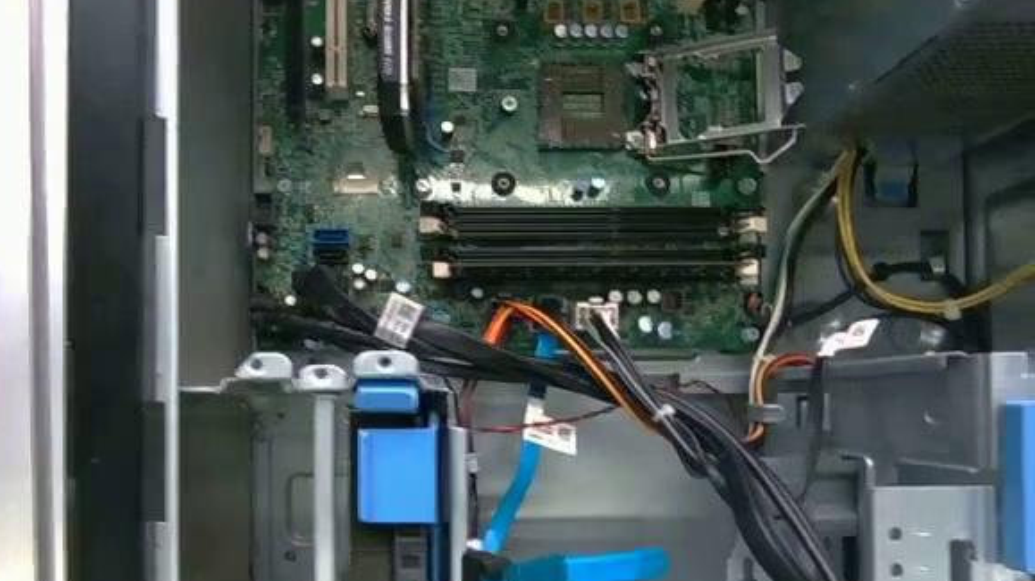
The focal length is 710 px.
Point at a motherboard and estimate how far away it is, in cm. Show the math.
Pixel: (544, 127)
Opposite edges: (256, 142), (765, 152)
Span in pixels = √((765 - 256)² + (152 - 142)²) = 509 px
Actual span ≈ 24.2 cm
Distance from the camera = focal length · actual span / span in pixels = 710 · 24.2 / 509 = 33.8 cm
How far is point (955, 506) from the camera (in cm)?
19.7
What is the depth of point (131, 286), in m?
0.185
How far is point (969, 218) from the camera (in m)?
0.354
